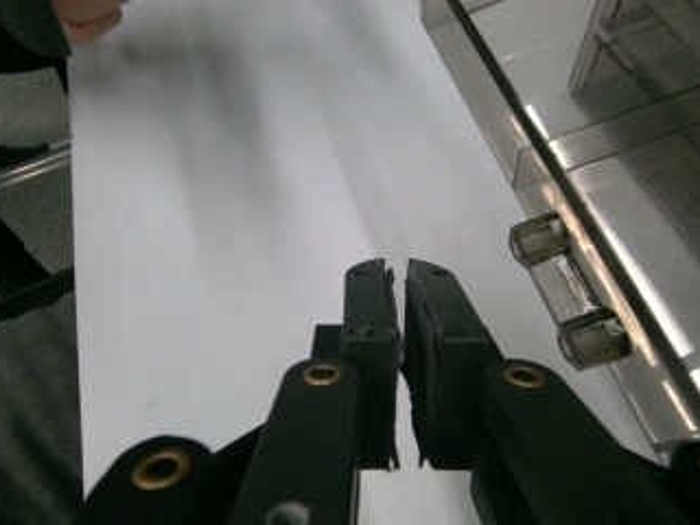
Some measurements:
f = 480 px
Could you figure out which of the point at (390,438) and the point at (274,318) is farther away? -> the point at (274,318)
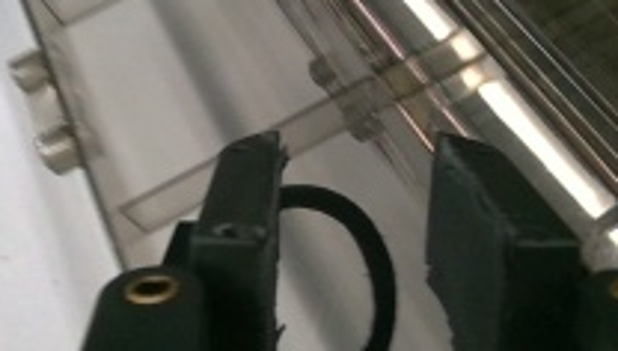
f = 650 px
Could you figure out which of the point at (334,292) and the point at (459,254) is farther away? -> the point at (334,292)
